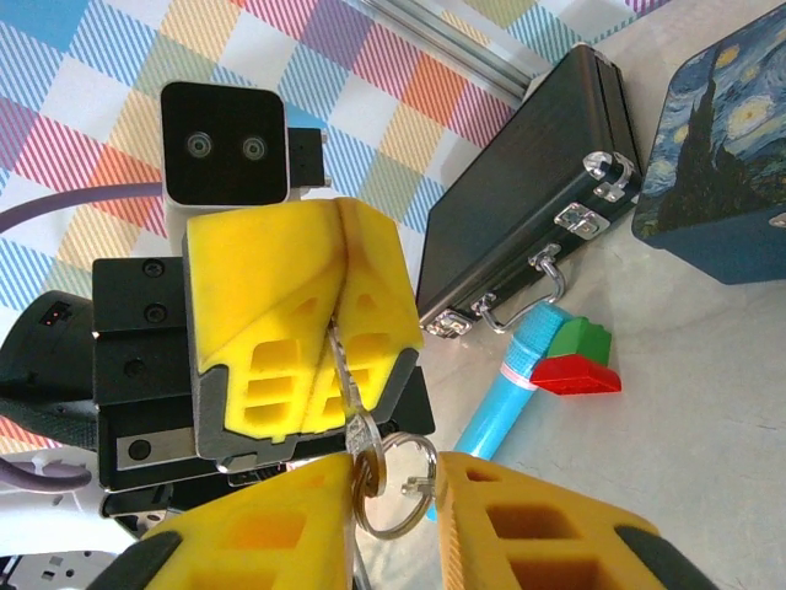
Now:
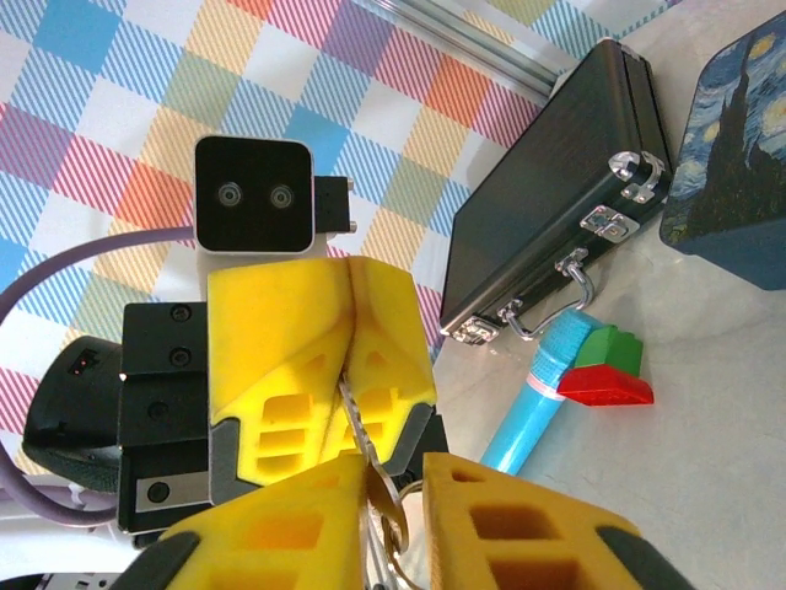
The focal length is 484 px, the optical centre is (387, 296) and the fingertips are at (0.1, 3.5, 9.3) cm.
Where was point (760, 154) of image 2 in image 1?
[726, 155]
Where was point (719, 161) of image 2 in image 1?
[687, 161]
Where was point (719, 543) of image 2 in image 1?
[680, 519]
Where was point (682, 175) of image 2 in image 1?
[653, 173]
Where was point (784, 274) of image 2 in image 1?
[743, 269]
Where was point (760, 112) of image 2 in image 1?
[726, 116]
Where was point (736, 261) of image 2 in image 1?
[701, 255]
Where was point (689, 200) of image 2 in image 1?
[660, 197]
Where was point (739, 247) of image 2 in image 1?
[705, 242]
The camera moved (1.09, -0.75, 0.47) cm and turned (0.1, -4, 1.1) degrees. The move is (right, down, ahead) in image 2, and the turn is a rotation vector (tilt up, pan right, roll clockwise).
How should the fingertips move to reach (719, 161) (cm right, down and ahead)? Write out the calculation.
Same point in image 1: (687, 161)
Lens distortion: small
Without the rotation = (687, 161) rotated by (-0.1, 4, -1.1) degrees = (733, 149)
Parallax in x = 733 - 719 = 14 px
Pixels from centre = 733 - 387 = 346 px
Depth = (focal length * move right - pixels from centre * move ahead) / parallax = (484 * 1.09 - 346 * 0.47) / 14 = (527.56 - 162.62) / 14 = 364.94 / 14 = 26.1 cm
Right of the camera ≈ 18.1 cm
Down from the camera ≈ -7.4 cm
Offset = (right, down, depth) - fingertips = (18.1, -7.4, 26.1) - (0.1, 3.5, 9.3) = (18.0, -10.9, 16.8) cm
If I closed now, would that point be between the fingertips? no
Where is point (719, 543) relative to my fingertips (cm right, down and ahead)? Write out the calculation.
Same point in image 1: (680, 519)
Lens distortion: small
Without the rotation = (680, 519) rotated by (-0.1, 4, -1.1) degrees = (733, 524)
Parallax in y = 524 - 543 = -19 px
Pixels from centre = 524 - 296 = 228 px
Depth = (focal length * move down - pixels from centre * move ahead) / parallax = (484 * (-0.75) - 228 * 0.47) / (-19) = (-363 - 107.16) / (-19) = -470.16 / (-19) = 24.7 cm
Right of the camera ≈ 17.1 cm
Down from the camera ≈ 12.8 cm
Offset = (right, down, depth) - fingertips = (17.1, 12.8, 24.7) - (0.1, 3.5, 9.3) = (17.0, 9.3, 15.4) cm
If I closed now, would that point be between the fingertips? no
